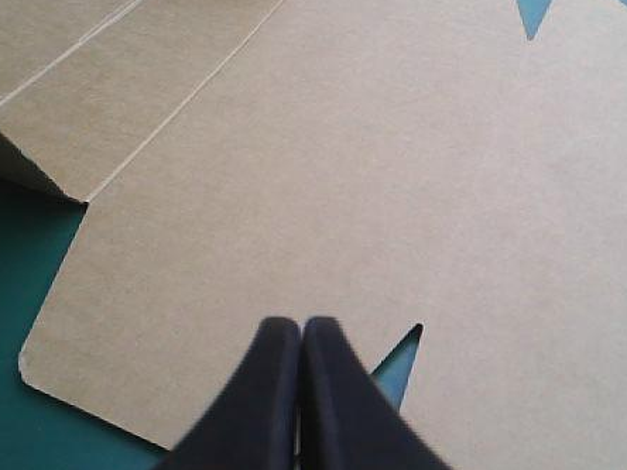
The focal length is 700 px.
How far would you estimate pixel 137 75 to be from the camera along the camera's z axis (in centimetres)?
42.7

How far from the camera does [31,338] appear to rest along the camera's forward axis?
301mm

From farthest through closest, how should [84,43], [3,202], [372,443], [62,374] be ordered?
[84,43]
[3,202]
[62,374]
[372,443]

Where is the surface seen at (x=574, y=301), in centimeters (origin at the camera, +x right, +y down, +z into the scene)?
(12.4, 3.1, 34.3)

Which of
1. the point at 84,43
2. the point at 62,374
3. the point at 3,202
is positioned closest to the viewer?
the point at 62,374

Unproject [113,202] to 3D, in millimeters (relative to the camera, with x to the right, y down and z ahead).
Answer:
(-103, -17, 356)

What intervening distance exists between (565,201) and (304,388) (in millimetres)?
324

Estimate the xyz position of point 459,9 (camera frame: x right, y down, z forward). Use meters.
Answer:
(0.109, -0.169, 0.515)

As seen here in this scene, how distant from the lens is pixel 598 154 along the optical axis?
1.370 ft

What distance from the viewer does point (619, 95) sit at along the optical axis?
45.9cm

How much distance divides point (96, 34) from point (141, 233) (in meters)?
0.18

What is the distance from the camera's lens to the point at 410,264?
34.9cm

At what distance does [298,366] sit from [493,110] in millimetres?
369

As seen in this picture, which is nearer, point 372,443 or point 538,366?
point 372,443

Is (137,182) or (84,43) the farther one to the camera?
(84,43)

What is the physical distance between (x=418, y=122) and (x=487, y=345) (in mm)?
157

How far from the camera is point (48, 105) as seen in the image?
0.40 m

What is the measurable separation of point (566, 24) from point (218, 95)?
0.27m

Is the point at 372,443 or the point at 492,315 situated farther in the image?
the point at 492,315

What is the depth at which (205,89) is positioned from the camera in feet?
1.39

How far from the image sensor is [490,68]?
1.535 ft

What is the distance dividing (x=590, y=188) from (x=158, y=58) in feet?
0.89

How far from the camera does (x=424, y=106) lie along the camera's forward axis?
434mm
